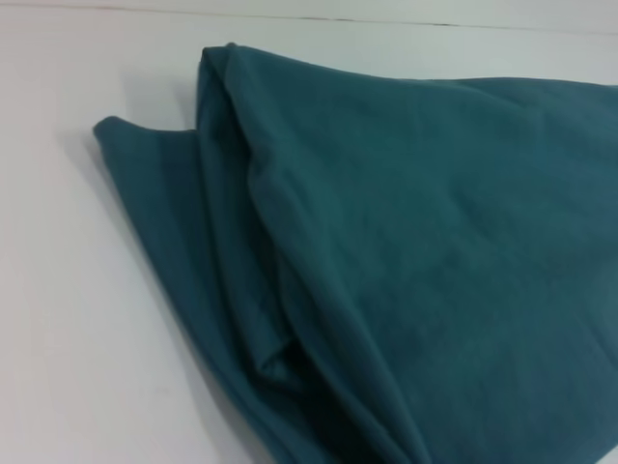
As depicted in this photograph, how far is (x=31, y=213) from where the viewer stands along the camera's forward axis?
23.7 cm

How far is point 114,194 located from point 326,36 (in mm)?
227

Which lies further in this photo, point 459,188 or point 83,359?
point 459,188

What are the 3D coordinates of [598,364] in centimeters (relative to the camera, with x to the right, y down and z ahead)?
(13.5, 5.9, 27.3)

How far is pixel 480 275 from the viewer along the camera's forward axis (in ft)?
0.930

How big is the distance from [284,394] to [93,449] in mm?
67

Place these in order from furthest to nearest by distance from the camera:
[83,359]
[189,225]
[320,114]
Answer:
[320,114] → [189,225] → [83,359]

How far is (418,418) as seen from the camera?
221 millimetres

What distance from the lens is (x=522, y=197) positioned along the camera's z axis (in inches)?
13.35

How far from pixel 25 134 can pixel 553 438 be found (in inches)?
10.09

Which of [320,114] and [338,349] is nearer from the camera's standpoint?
[338,349]

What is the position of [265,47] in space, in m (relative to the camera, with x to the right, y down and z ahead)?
(-0.024, -0.121, 0.381)

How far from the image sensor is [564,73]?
54.3 centimetres

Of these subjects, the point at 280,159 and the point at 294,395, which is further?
the point at 280,159

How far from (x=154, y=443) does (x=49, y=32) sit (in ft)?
0.735

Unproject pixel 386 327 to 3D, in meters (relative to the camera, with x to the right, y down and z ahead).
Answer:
(0.034, 0.038, 0.242)

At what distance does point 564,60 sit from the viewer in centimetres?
56.6

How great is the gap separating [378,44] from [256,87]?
18.7 centimetres

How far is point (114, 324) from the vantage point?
219 millimetres

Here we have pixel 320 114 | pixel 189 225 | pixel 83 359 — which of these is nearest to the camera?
pixel 83 359

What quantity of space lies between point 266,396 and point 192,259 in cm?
6.4

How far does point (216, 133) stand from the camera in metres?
0.276

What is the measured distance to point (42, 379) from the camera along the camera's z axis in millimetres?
197
